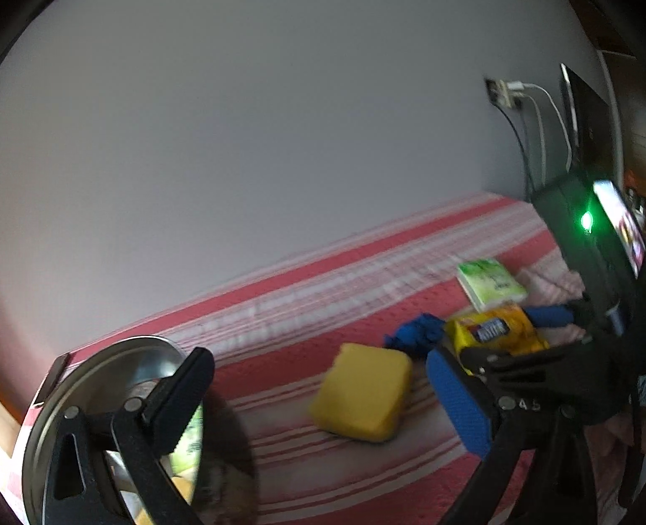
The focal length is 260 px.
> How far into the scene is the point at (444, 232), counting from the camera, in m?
About 0.376 metres
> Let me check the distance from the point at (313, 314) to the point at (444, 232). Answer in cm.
About 25.0 centimetres
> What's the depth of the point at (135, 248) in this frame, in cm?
About 34.4 centimetres
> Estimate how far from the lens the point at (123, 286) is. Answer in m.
About 0.355 metres
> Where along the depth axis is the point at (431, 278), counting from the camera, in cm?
About 27.8 centimetres
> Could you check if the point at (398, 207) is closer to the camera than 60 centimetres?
Yes
